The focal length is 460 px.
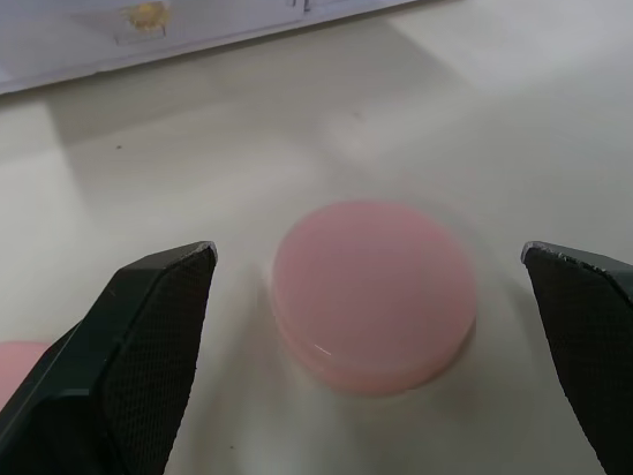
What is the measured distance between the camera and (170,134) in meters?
0.17

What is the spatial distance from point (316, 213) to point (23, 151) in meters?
0.12

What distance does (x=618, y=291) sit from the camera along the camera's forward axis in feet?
0.22

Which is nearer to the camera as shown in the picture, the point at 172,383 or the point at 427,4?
the point at 172,383

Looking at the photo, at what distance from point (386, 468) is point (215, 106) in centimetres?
14.7

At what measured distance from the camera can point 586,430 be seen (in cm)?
7.5

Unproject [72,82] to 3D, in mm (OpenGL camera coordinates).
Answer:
(-105, 66, -192)

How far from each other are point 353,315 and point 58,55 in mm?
153

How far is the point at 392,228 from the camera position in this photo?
4.92 inches

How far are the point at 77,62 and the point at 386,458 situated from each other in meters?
0.18

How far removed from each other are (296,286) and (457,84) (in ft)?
0.46

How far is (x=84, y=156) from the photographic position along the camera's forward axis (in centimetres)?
16.4

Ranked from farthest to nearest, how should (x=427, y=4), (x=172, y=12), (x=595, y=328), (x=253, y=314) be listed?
(x=427, y=4) > (x=172, y=12) > (x=253, y=314) > (x=595, y=328)

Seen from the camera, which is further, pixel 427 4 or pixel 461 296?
pixel 427 4

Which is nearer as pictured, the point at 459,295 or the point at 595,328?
the point at 595,328

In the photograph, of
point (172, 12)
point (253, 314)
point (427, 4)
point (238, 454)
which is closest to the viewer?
point (238, 454)

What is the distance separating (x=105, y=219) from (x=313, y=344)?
8.4cm

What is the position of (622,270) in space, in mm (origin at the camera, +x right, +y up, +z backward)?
(50, -5, -72)

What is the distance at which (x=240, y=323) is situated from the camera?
0.392 feet

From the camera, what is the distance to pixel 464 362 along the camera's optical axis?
115 millimetres

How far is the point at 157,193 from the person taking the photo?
15.3 centimetres

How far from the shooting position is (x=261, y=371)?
112 mm

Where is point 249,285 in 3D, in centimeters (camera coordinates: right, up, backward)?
(-1.9, -1.3, -12.7)
